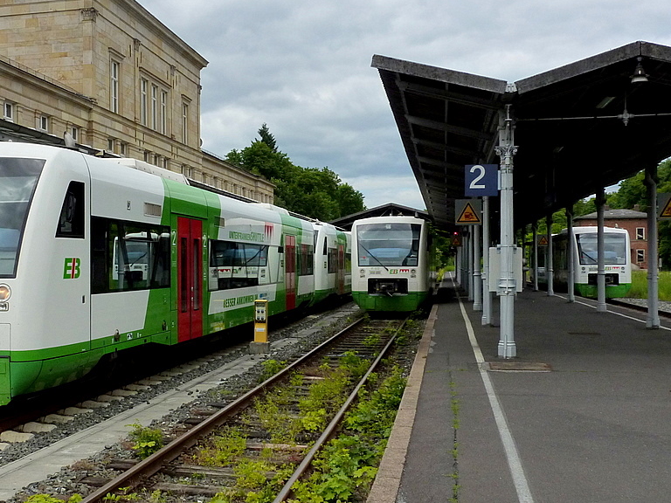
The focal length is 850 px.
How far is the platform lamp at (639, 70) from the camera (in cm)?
1175.8
